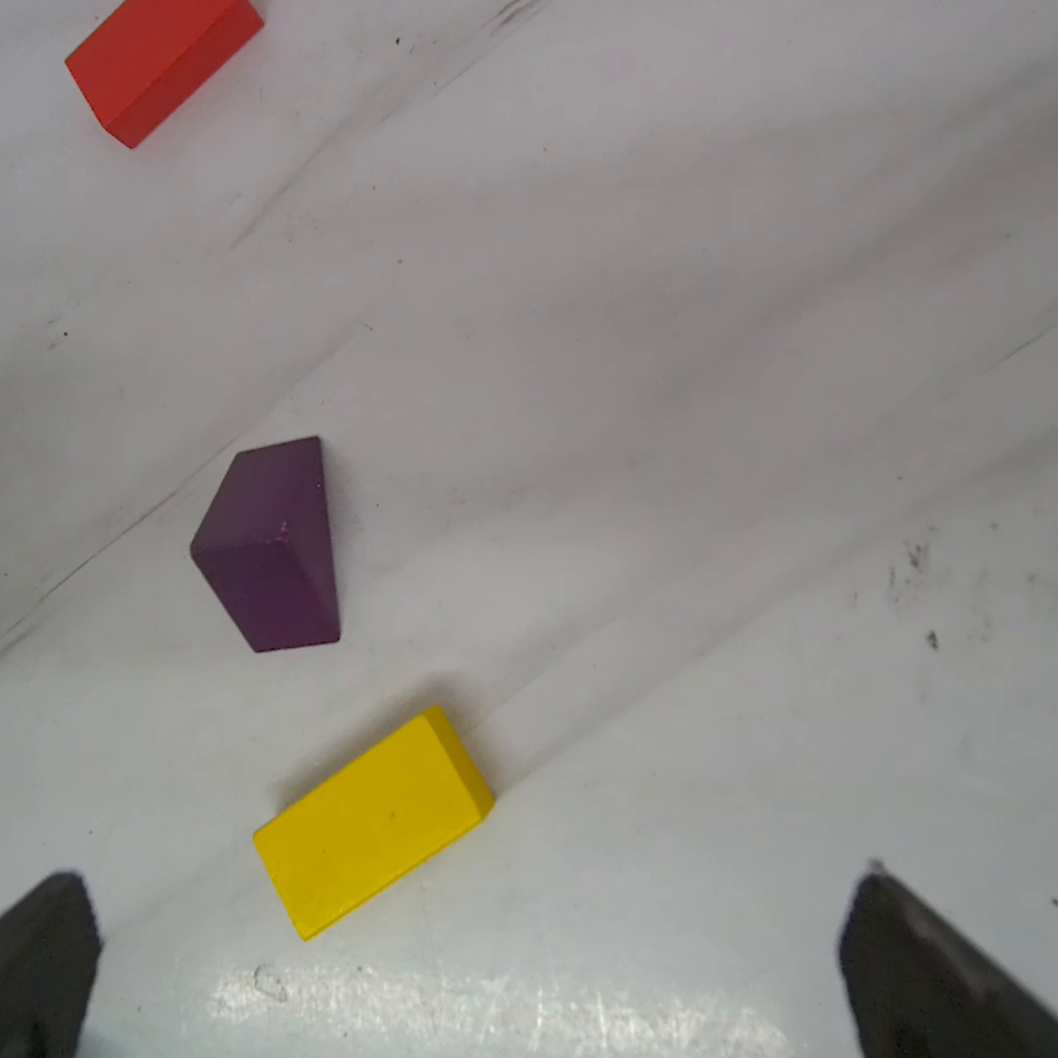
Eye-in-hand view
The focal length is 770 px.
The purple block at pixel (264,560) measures 0.04 metres across.
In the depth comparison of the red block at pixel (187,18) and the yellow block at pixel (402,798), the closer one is the yellow block.
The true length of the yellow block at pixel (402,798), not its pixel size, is 0.06 metres.
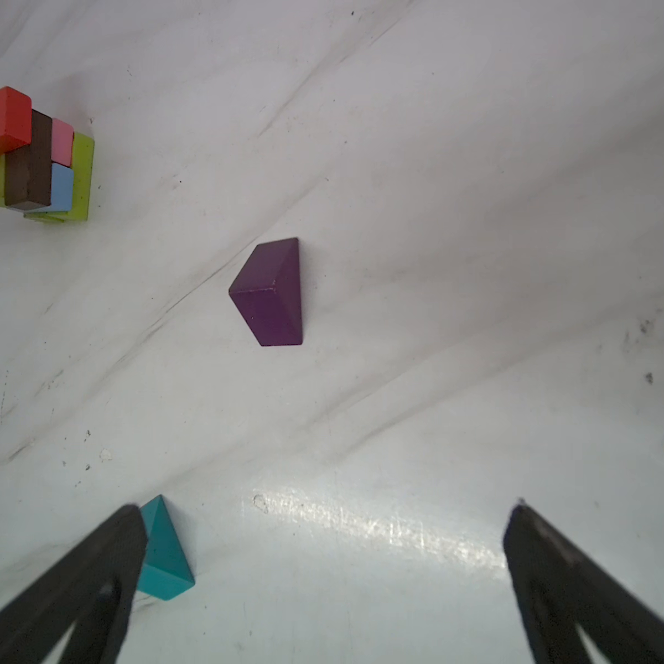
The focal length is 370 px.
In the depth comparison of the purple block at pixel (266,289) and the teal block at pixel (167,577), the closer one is the purple block.
